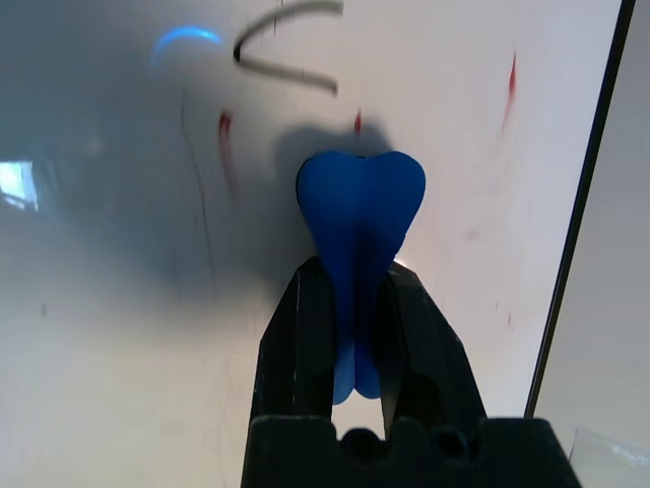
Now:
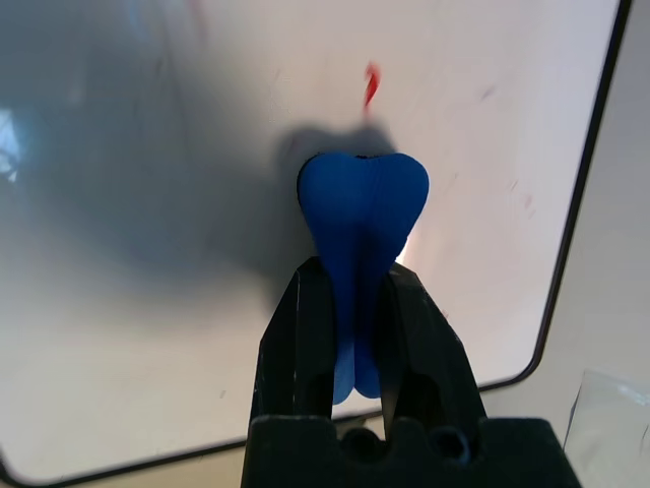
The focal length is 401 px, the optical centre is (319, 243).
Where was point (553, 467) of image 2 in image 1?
on the gripper
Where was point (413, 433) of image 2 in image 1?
on the gripper
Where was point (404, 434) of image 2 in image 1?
on the gripper
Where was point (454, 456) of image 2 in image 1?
on the gripper
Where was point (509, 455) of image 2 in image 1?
on the gripper
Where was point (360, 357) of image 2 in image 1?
on the gripper
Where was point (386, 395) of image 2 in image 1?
on the gripper
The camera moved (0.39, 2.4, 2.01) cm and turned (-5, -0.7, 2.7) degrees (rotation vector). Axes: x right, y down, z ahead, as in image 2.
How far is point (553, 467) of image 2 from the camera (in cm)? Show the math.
Same point in image 1: it moves with the camera, so can't triangulate
Depth by eye ≈ 6.0 cm
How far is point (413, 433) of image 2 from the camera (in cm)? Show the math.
Same point in image 1: it moves with the camera, so can't triangulate
Depth by eye ≈ 6.3 cm
